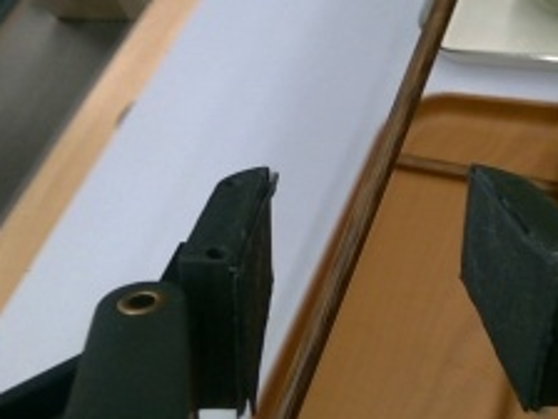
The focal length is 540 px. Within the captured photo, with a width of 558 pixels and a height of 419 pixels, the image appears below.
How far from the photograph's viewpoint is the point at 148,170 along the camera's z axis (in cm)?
38.9

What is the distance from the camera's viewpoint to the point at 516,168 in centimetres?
25.6

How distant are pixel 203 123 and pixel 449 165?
0.187 m

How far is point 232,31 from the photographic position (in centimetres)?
41.8

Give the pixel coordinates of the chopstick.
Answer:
[409,93]

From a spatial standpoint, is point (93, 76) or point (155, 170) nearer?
point (155, 170)

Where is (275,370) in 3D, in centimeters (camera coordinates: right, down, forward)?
(-0.1, 7.5, 26.0)

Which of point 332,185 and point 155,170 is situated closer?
point 332,185

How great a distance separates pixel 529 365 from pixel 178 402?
0.052 meters

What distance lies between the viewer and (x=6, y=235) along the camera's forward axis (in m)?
0.466

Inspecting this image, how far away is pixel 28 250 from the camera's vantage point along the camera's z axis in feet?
1.450

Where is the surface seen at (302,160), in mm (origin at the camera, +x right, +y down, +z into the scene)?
(15, -30, 326)

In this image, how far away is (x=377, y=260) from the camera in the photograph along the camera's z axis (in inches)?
10.62

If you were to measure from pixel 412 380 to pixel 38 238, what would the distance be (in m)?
0.327

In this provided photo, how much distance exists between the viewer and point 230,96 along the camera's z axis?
38.4cm

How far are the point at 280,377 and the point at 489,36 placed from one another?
21.9 centimetres

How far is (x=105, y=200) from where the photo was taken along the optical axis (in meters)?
0.395

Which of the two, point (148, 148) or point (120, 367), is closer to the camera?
point (120, 367)
